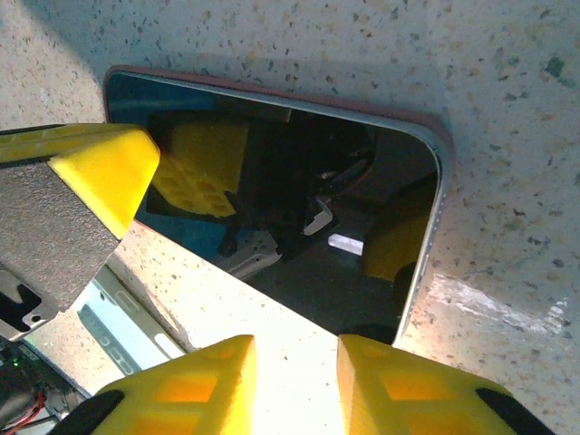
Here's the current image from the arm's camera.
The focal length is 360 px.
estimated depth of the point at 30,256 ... 4.5 inches.
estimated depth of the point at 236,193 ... 5.5 inches.
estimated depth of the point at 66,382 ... 15.6 inches.
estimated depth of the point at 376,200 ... 4.2 inches.
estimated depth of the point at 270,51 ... 4.6 inches.
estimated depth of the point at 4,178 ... 4.0 inches.
